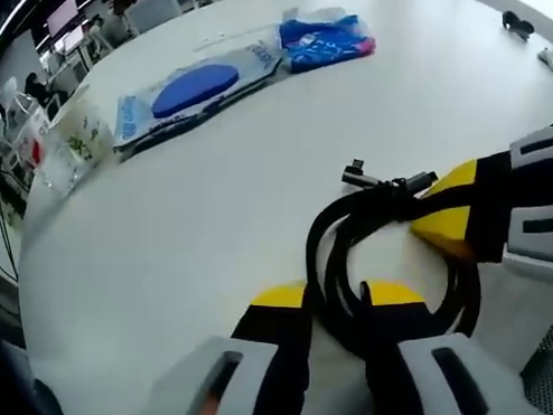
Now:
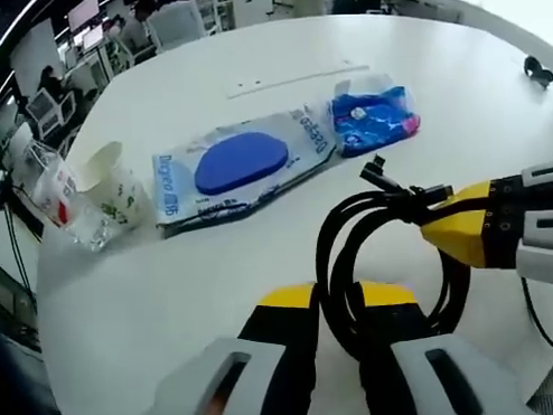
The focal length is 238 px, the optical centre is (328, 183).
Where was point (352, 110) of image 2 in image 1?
[302, 36]
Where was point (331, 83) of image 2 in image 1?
hidden
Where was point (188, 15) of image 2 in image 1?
[166, 3]
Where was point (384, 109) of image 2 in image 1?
[336, 34]
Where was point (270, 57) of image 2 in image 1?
[237, 18]
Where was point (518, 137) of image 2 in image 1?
[490, 65]
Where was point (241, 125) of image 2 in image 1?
[199, 63]
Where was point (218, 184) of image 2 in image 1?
[171, 106]
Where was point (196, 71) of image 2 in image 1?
[168, 39]
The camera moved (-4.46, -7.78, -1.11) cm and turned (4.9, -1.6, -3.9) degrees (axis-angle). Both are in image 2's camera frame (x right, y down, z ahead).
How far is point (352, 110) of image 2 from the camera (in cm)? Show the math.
Same point in image 1: (302, 36)
Lens distortion: too large to triangulate
Estimated depth ≈ 29.7 cm
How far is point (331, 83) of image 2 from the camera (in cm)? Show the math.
Same point in image 1: hidden, so can't triangulate
Estimated depth ≈ 39.8 cm
